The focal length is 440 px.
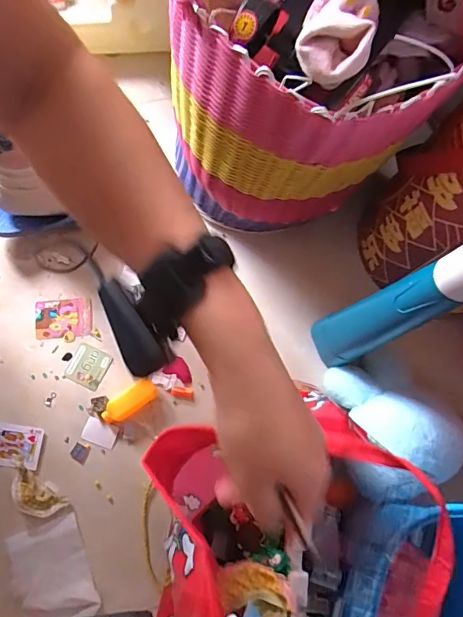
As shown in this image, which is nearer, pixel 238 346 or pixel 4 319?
pixel 238 346

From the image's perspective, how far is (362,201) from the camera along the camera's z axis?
2.574ft

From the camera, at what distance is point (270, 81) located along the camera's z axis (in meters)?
0.389

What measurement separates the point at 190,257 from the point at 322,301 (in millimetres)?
523

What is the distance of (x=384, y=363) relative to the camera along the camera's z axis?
2.261 feet

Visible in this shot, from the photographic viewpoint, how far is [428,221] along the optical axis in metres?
0.577

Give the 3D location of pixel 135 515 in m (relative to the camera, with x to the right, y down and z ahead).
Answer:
(-0.138, 0.285, 0.599)

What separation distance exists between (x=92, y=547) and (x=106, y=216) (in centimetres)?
51.1

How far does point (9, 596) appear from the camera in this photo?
0.548 metres

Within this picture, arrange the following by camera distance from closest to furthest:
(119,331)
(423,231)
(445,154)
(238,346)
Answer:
1. (238,346)
2. (119,331)
3. (445,154)
4. (423,231)

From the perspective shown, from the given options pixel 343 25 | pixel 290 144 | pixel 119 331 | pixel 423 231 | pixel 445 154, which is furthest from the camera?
pixel 423 231

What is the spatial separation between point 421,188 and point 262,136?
23.3 cm

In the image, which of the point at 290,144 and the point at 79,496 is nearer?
the point at 290,144

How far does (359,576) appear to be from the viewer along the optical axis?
44.3 cm

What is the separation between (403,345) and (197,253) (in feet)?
2.001

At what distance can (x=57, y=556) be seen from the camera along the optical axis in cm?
57.3

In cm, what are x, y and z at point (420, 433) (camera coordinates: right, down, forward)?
(22.8, 15.4, 57.8)

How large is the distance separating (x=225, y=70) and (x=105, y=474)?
53.6 centimetres

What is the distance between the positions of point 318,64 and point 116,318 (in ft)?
0.870

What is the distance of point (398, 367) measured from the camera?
680mm

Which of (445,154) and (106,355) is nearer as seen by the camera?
(445,154)

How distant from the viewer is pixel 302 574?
1.608 feet

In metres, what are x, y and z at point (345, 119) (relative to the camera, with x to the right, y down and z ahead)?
(0.099, -0.172, 0.404)
